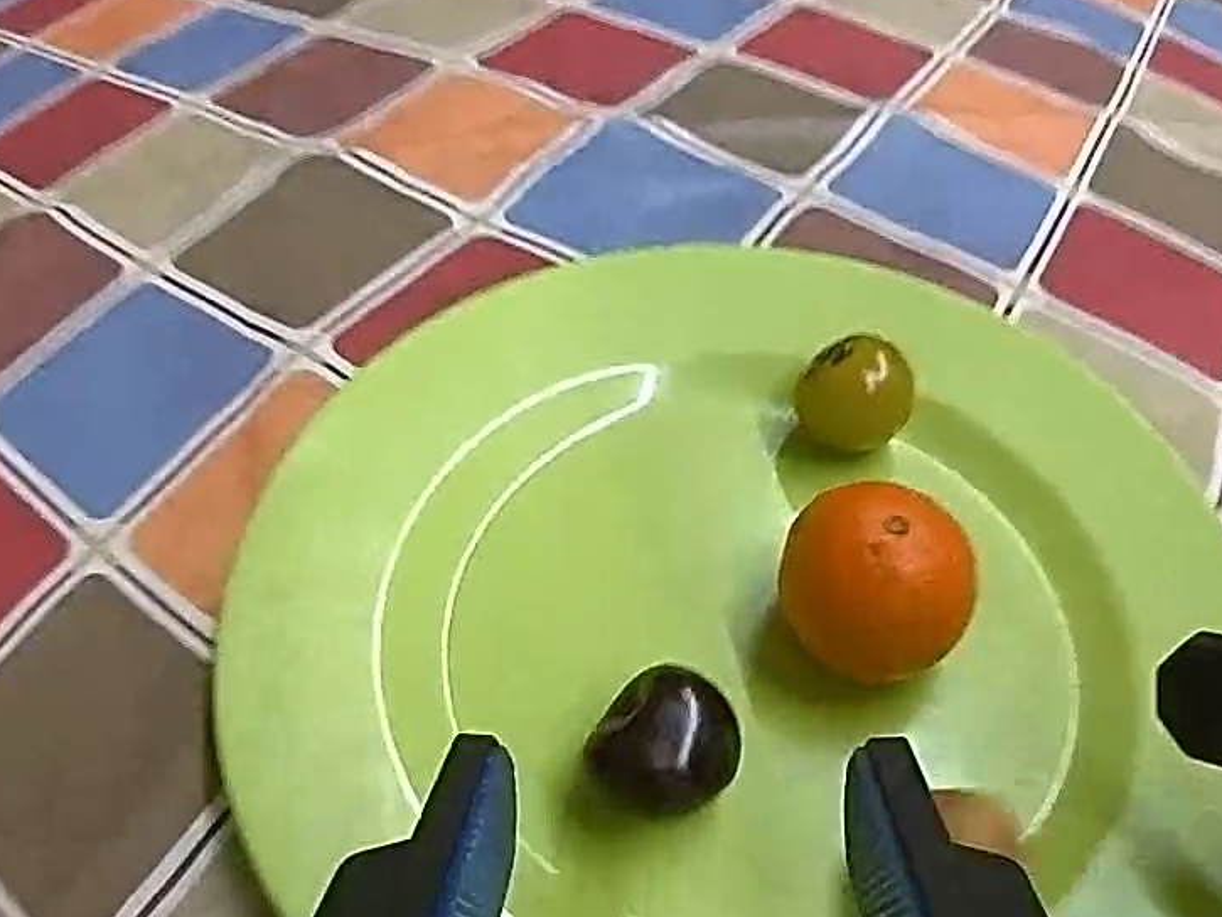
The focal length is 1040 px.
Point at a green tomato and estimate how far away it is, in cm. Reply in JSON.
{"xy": [855, 395], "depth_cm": 23.3}
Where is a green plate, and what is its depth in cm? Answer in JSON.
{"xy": [545, 501], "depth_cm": 23.1}
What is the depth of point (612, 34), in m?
0.397
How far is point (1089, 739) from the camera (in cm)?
20.1
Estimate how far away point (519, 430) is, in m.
0.238
